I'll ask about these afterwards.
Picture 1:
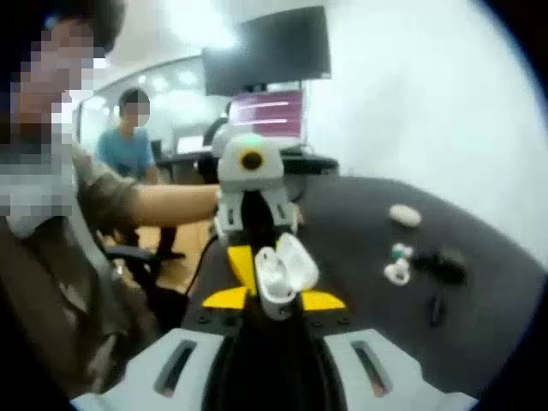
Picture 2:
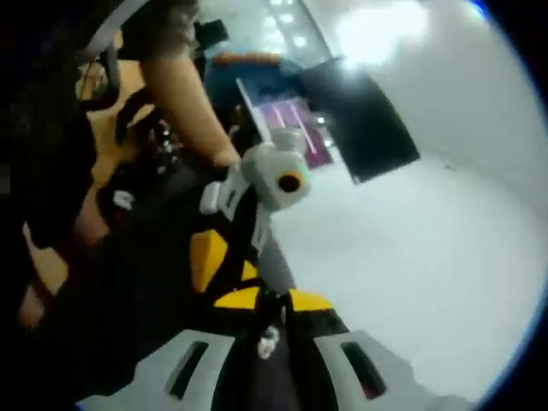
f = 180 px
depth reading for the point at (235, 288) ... 13.2 cm
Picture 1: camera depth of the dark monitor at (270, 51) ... 53.8 cm
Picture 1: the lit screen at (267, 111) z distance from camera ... 69.7 cm
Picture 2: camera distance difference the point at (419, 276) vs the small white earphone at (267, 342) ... 38.6 cm
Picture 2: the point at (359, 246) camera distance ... 87.8 cm
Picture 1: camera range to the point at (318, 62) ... 47.8 cm
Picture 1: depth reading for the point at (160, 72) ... 181.6 cm
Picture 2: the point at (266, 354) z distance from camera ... 16.6 cm
